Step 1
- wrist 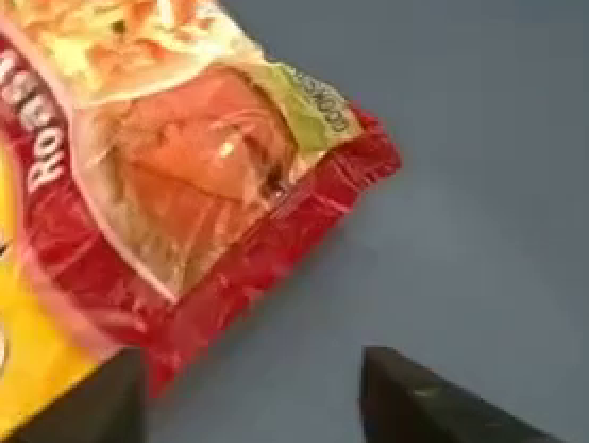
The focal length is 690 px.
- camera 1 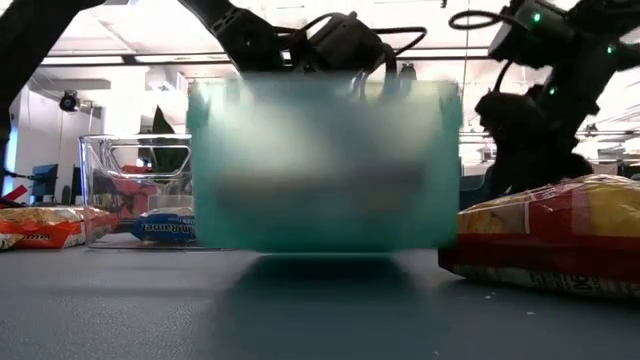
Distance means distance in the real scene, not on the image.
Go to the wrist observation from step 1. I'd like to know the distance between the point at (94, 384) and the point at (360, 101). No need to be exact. 4 in
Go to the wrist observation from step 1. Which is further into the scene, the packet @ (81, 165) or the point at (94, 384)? The packet @ (81, 165)
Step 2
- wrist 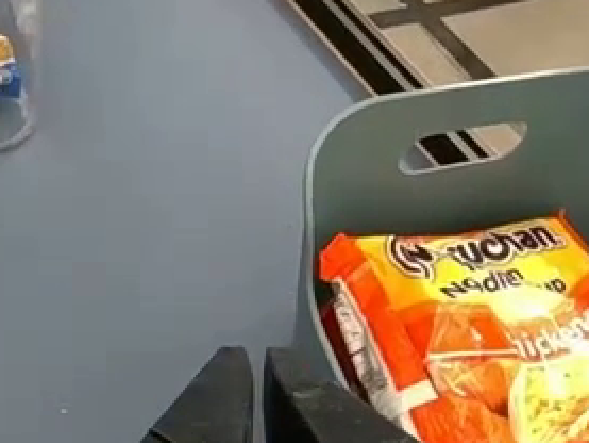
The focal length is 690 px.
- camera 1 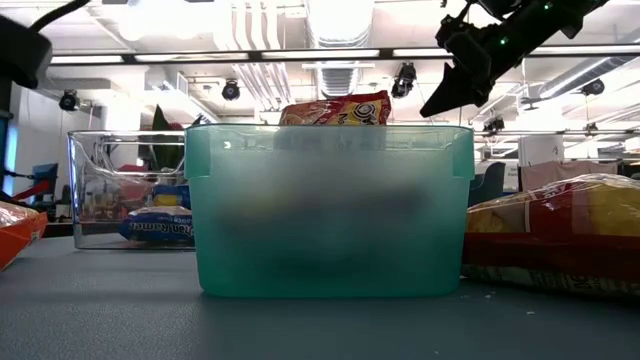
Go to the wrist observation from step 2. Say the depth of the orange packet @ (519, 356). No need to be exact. 10 in
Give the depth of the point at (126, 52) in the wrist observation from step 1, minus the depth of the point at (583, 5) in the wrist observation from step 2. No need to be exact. -82 in
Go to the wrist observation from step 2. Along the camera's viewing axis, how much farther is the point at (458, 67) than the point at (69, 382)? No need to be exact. 63 in
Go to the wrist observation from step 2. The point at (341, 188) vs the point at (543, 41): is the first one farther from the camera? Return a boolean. False
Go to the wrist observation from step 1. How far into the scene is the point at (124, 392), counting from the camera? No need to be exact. 3 in
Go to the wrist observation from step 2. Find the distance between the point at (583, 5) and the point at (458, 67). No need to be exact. 23 in
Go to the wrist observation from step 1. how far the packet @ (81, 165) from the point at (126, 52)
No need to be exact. 1 in
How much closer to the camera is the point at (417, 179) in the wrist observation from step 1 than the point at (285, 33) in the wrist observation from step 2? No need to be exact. 13 in
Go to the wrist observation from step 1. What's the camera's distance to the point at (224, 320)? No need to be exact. 6 in
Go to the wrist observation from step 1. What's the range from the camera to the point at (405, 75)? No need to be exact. 6 in
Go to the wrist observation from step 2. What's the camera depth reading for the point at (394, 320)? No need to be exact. 10 in
